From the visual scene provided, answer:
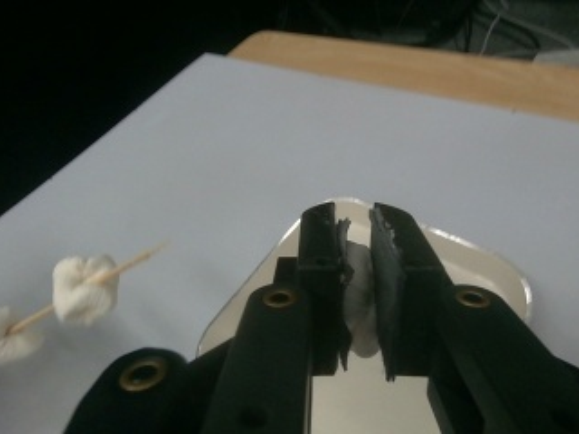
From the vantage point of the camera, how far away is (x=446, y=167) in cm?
28.5

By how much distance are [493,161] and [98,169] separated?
0.385 meters

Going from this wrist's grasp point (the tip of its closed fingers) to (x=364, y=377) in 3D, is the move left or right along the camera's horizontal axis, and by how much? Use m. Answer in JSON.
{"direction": "right", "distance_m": 0.025}

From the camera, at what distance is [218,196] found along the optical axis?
344 millimetres

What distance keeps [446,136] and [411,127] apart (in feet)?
0.101

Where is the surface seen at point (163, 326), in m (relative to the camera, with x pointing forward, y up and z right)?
(0.276, -0.075, -0.086)

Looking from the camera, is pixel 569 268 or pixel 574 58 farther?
pixel 574 58

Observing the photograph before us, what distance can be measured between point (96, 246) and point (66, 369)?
10.8cm

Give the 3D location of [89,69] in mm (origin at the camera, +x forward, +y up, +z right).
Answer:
(668, 244, -329)

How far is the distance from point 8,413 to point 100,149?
0.926ft

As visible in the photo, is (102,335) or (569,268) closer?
(569,268)

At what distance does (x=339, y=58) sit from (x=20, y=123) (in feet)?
1.596

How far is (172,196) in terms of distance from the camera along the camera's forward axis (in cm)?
36.4

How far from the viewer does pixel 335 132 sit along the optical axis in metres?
0.349

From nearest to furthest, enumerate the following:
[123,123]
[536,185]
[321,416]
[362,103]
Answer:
[321,416], [536,185], [362,103], [123,123]

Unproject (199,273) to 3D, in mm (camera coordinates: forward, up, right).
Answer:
(296, -42, -66)

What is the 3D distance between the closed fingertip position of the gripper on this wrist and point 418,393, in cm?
12.9

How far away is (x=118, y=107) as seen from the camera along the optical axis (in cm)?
72.2

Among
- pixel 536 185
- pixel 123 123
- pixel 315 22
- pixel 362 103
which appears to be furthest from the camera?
pixel 315 22

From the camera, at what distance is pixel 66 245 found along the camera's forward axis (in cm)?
36.8

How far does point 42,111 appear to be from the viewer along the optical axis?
63.0cm

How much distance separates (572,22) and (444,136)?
154.6 centimetres

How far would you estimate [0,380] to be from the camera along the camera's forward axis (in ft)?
0.960

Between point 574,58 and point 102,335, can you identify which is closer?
point 102,335

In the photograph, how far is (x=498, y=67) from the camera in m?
0.365

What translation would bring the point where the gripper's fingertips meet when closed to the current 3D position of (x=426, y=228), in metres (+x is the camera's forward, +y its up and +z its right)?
(0.128, -0.001, 0.069)

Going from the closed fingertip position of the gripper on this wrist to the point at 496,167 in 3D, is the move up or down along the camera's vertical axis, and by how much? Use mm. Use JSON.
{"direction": "up", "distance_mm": 42}
